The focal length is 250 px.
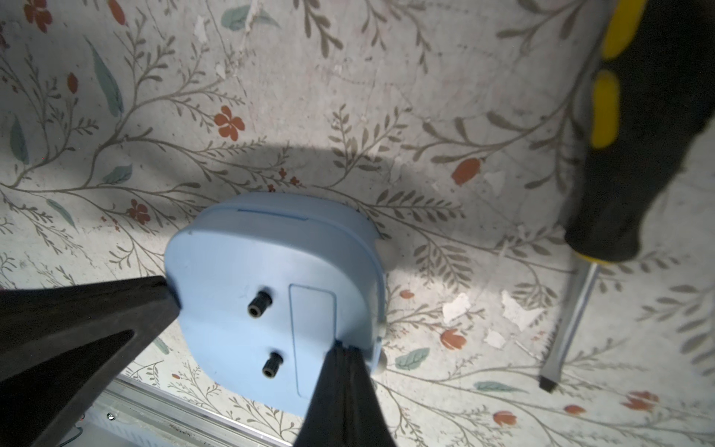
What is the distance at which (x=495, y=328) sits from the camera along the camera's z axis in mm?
121

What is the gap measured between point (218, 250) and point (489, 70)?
113 millimetres

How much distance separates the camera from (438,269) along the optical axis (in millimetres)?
117

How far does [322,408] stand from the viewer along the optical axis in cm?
6.5

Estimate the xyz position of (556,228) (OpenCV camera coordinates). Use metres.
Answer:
(0.082, 0.004, 0.097)

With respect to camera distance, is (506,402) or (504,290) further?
(506,402)

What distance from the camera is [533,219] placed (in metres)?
0.098

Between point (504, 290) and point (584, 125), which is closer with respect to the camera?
point (584, 125)

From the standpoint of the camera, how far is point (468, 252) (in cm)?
11.1

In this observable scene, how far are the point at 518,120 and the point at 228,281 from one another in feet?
0.398

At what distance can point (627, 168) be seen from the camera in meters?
0.067

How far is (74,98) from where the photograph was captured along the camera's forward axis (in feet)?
0.441

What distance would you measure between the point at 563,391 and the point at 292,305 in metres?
0.141

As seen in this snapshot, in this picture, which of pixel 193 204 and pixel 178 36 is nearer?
pixel 178 36

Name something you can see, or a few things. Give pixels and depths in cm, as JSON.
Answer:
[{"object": "battery cover", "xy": [310, 320], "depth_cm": 9.7}, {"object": "alarm", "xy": [232, 263], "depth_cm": 9.6}]

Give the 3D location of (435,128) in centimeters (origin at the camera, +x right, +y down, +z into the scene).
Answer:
(3.4, -3.2, 9.5)

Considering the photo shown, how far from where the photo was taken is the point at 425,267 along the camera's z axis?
119 mm

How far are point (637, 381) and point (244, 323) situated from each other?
0.177 metres
